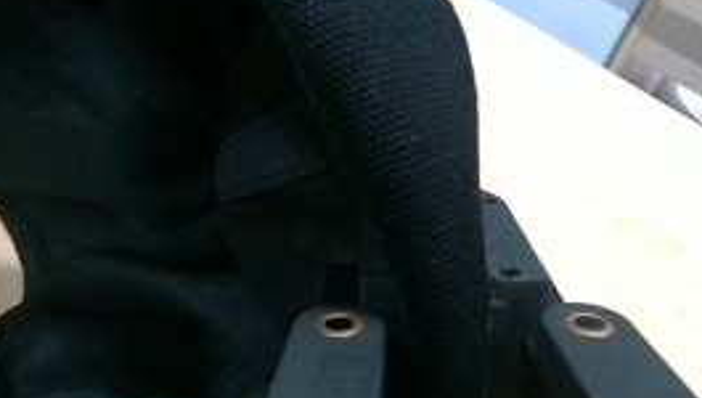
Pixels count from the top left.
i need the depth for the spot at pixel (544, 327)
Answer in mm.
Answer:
71mm
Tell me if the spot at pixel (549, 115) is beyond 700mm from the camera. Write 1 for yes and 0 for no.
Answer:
0
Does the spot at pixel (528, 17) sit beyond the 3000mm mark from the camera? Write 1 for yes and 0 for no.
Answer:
0
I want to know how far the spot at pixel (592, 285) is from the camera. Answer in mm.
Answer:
273mm
